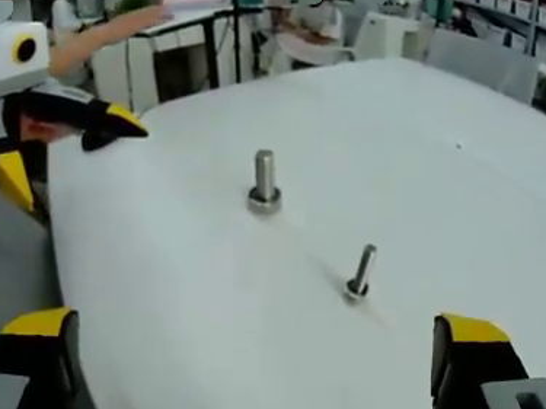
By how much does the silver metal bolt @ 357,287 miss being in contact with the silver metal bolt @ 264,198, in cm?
Roughly 11.9cm.
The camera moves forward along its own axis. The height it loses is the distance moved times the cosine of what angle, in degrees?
Roughly 51°.
